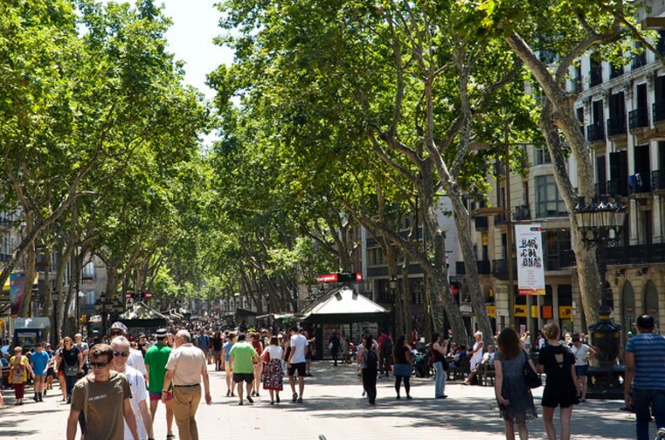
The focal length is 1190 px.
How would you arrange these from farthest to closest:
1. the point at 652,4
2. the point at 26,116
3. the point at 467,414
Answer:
the point at 652,4 → the point at 26,116 → the point at 467,414

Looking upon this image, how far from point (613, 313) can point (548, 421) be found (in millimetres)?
39104

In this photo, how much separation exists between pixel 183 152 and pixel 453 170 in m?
12.6

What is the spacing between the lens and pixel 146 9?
41349mm

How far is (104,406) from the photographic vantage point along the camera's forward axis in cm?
974

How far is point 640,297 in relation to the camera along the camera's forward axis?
162ft

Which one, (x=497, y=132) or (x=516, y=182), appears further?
(x=516, y=182)

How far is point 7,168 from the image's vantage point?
38983mm

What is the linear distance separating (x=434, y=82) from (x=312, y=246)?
37.4 meters

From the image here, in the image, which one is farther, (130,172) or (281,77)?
(130,172)

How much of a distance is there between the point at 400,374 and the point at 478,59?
9490 millimetres

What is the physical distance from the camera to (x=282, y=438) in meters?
18.2

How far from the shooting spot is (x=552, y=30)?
27.9m

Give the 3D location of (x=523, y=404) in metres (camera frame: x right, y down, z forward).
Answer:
(2.20, 2.13, 13.95)

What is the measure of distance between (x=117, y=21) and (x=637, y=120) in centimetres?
2149

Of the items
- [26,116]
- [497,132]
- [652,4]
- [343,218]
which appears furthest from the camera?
[343,218]

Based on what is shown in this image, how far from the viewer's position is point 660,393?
43.8 ft

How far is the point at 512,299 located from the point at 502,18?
39.8 metres

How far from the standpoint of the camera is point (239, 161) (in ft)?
187

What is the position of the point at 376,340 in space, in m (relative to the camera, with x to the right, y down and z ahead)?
(1.52, 4.24, 41.98)

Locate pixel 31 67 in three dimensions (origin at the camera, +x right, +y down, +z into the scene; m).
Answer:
(-7.10, -3.61, 27.70)

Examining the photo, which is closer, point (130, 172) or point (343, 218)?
point (130, 172)

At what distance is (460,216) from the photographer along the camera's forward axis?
31.6 m
